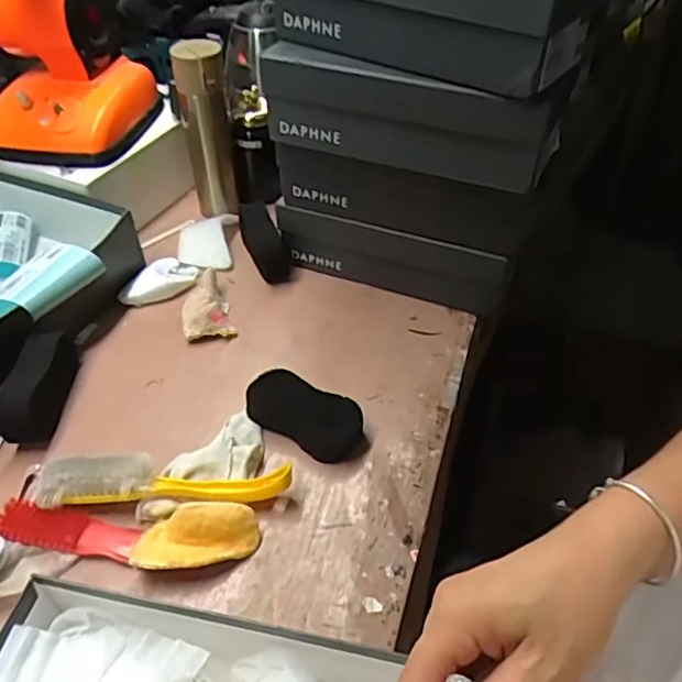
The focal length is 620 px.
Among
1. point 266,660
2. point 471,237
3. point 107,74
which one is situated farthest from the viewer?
point 471,237

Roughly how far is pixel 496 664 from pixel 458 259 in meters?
0.513

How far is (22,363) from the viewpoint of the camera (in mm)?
640

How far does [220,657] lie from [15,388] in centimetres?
33.1

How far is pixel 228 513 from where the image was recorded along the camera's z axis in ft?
1.805

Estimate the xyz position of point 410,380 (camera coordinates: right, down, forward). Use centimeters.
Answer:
(7.7, 4.3, 68.6)

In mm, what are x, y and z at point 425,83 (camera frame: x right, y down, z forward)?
(79, -241, 579)

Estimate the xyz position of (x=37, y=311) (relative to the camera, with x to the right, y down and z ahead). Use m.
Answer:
(-0.322, -0.031, 0.661)

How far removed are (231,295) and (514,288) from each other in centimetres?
56.5

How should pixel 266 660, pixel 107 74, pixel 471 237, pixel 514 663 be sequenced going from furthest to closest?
pixel 471 237 > pixel 107 74 > pixel 266 660 > pixel 514 663

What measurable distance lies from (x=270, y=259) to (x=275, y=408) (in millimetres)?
238

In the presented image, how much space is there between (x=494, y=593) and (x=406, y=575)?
27.4cm

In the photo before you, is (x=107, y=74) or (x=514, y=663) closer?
(x=514, y=663)

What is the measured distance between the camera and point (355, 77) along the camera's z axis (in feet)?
1.976

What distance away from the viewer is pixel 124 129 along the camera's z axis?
0.838 metres

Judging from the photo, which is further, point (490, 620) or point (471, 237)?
point (471, 237)

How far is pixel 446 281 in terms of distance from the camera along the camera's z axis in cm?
75.4

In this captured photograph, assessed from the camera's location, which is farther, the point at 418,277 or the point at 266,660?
the point at 418,277

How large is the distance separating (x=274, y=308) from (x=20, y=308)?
27.9 cm

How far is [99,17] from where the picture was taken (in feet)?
2.671

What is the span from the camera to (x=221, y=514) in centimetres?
54.8

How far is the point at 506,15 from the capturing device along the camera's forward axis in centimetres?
56.1

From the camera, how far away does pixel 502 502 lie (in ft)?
2.693
